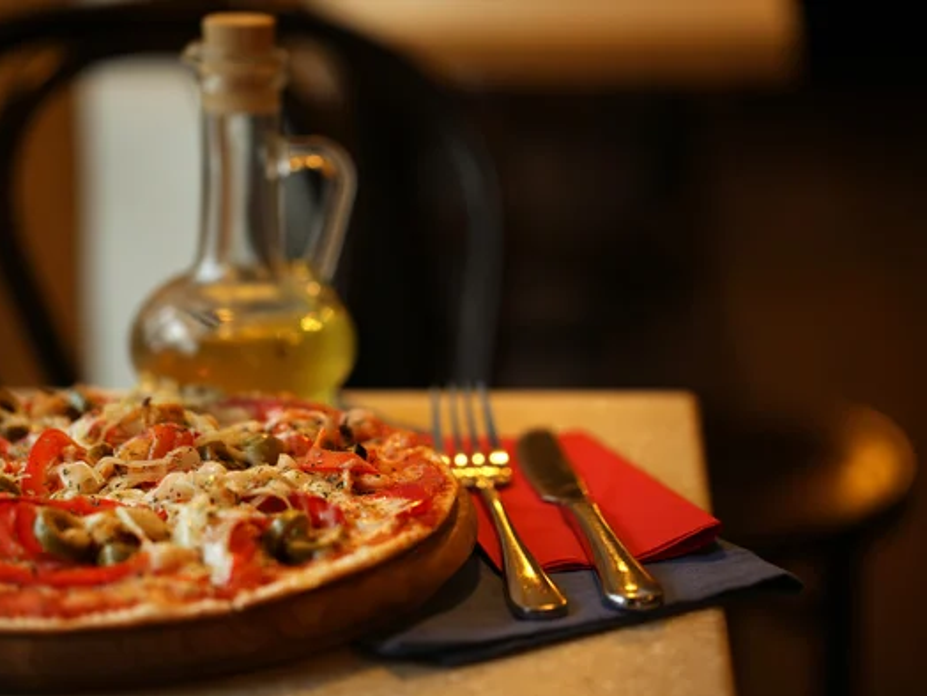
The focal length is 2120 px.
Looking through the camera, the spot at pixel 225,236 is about 927 mm away.
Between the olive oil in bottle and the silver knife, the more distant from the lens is the olive oil in bottle.
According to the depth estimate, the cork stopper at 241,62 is 888 mm from the camera.
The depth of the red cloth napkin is 785 mm.
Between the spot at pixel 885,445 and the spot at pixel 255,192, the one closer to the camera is the spot at pixel 255,192.
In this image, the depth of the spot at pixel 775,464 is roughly 1198 mm.
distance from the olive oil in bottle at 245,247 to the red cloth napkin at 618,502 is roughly 229 mm
